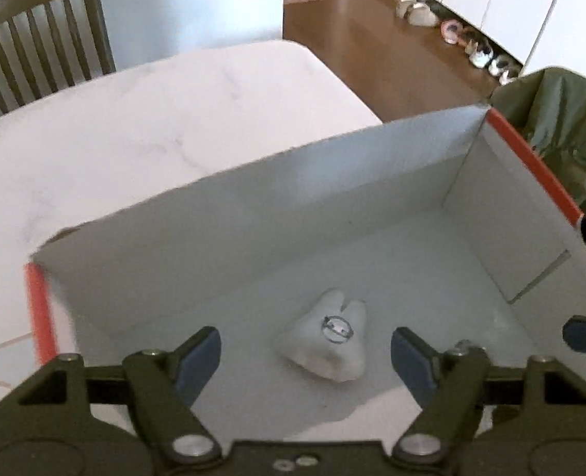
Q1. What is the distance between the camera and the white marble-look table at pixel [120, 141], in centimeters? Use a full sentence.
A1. The distance between the lens and the white marble-look table at pixel [120, 141] is 33.2 centimeters.

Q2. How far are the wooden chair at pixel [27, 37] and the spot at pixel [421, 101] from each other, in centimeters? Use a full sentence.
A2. The 3D distance between the wooden chair at pixel [27, 37] and the spot at pixel [421, 101] comes to 149.2 centimeters.

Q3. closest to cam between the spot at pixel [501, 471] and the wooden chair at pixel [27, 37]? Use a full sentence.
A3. Comparing how far the spot at pixel [501, 471] and the wooden chair at pixel [27, 37] are from the camera, the nearer is the spot at pixel [501, 471].

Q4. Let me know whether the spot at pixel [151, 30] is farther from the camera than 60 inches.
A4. no

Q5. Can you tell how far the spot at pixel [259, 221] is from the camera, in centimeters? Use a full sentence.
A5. The depth of the spot at pixel [259, 221] is 21.5 centimeters.

